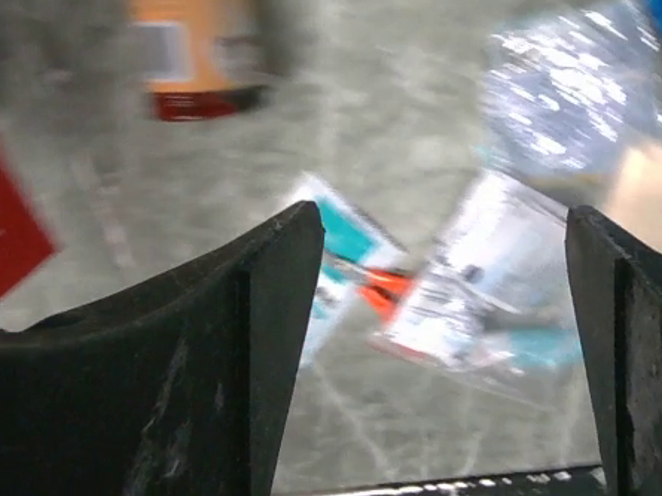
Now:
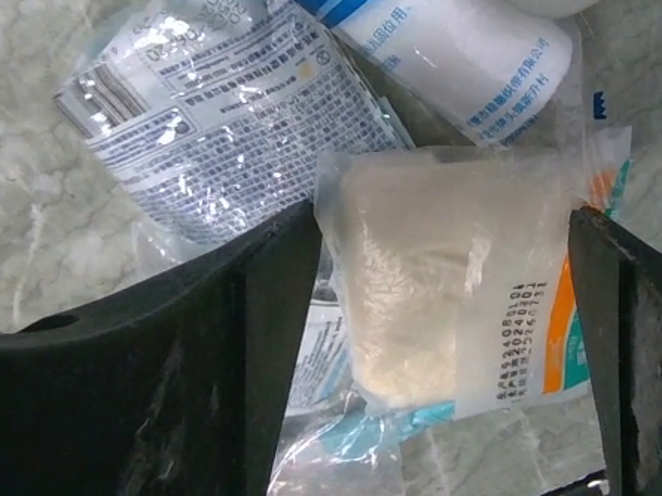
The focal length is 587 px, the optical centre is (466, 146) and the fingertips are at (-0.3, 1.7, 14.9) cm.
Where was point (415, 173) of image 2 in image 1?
out of view
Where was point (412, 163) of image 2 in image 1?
out of view
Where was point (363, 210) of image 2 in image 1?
[635, 176]
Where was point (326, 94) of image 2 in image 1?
[636, 89]
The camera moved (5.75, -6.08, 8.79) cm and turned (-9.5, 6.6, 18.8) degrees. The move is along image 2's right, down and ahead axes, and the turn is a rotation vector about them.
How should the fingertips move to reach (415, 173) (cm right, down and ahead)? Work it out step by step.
In image 1: out of view, so can't triangulate
Estimated depth ~ 14.1 cm
Right of the camera = (x - centre x) * depth / focal length = (415 - 466) * 14.1 / 587 = -1.2 cm
Down from the camera = (y - centre y) * depth / focal length = (173 - 146) * 14.1 / 587 = 0.6 cm
Offset = (right, down, depth) - fingertips = (-1.2, 0.6, 14.1) - (-0.3, 1.7, 14.9) = (-0.9, -1.1, -0.8) cm
Between the fingers? maybe
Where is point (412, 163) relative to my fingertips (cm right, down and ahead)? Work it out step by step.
In image 1: out of view, so can't triangulate
Estimated depth ~ 14.1 cm
Right of the camera = (x - centre x) * depth / focal length = (412 - 466) * 14.1 / 587 = -1.3 cm
Down from the camera = (y - centre y) * depth / focal length = (163 - 146) * 14.1 / 587 = 0.4 cm
Offset = (right, down, depth) - fingertips = (-1.3, 0.4, 14.1) - (-0.3, 1.7, 14.9) = (-1.0, -1.3, -0.8) cm
Between the fingers? maybe
